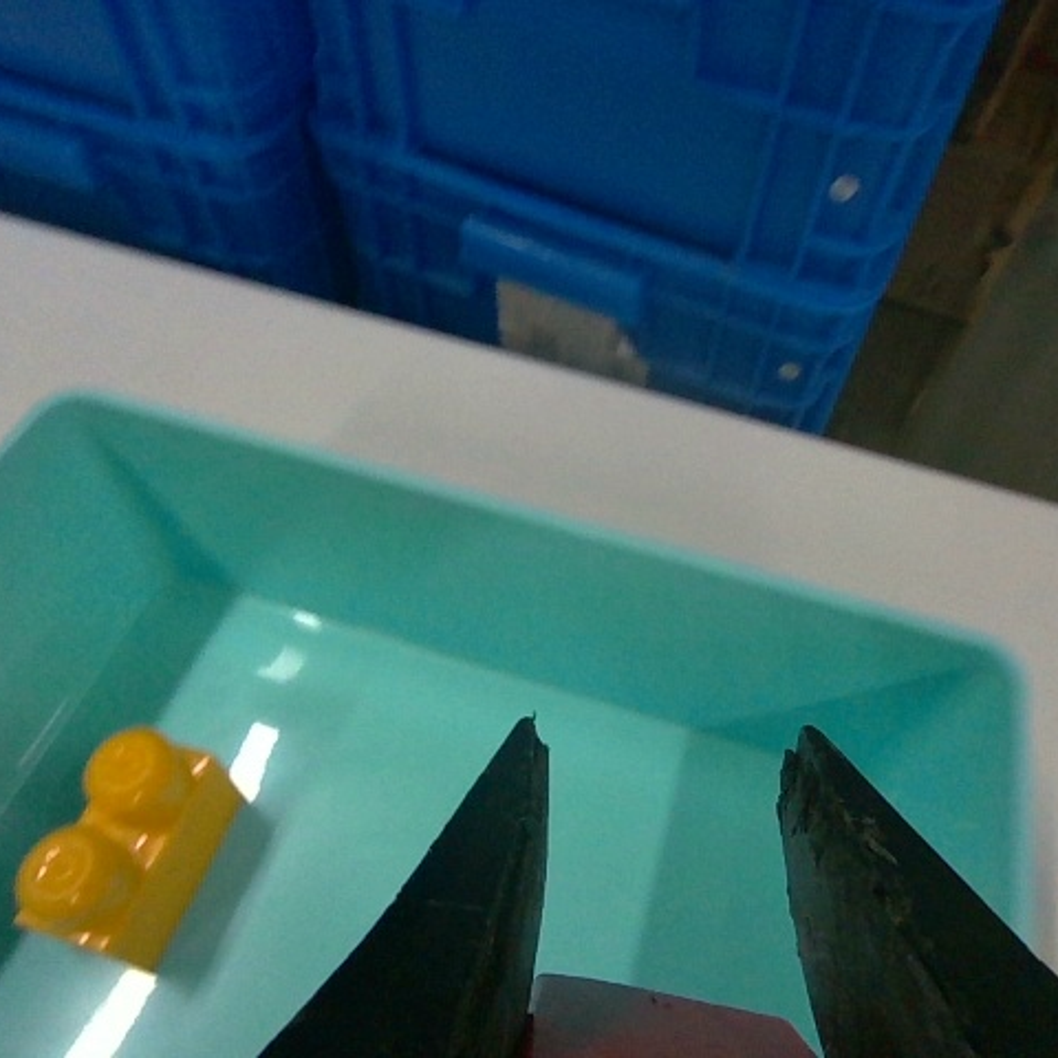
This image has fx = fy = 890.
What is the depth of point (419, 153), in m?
0.463
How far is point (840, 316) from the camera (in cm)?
42.4
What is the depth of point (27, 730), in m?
0.306
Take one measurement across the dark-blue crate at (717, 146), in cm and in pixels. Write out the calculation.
Real size ≈ 26.8 cm
Edge pixels: (395, 146), (944, 146)
Apparent size = 944 - 395 = 549 px
